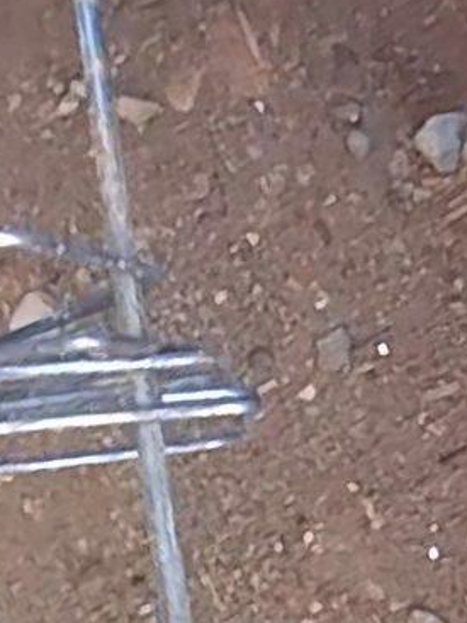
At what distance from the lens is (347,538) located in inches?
19.76

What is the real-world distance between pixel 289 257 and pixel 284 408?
7.8 cm

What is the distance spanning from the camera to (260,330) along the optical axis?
53.0 cm

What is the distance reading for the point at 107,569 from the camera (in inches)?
20.22

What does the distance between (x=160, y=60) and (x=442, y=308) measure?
200mm

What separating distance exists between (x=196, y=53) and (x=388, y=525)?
0.872 feet

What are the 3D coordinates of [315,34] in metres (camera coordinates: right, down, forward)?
(0.044, -0.149, 0.561)

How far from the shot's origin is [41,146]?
1.831ft

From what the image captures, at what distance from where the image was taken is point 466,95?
54.4 centimetres

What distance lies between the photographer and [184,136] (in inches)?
21.78

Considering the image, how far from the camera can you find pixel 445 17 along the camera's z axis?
0.55 meters

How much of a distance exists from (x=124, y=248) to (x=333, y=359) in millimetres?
217

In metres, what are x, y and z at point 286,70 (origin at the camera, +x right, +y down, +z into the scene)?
(0.028, -0.128, 0.557)

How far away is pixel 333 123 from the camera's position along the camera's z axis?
0.55 metres

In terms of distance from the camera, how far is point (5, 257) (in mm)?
554

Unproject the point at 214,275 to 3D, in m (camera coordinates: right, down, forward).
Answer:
(-0.009, -0.018, 0.538)
